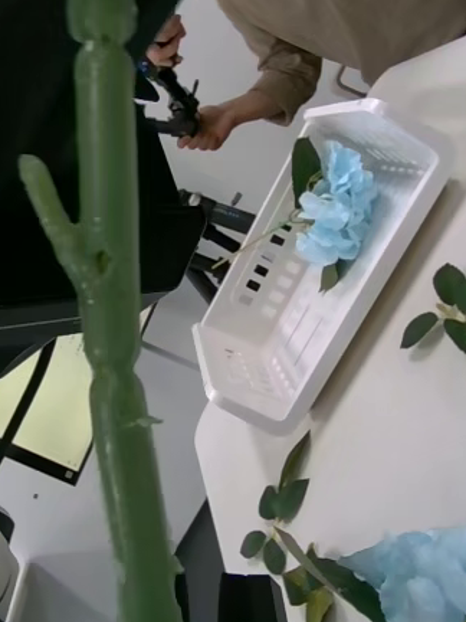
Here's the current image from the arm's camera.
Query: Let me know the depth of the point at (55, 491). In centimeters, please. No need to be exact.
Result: ~282 cm
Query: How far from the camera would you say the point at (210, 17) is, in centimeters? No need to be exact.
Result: ~206 cm
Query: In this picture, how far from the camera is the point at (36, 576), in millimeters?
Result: ~2986 mm
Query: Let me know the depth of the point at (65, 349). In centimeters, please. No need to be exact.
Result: ~197 cm
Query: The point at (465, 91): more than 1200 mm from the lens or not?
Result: Nope
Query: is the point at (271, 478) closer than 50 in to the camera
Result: Yep
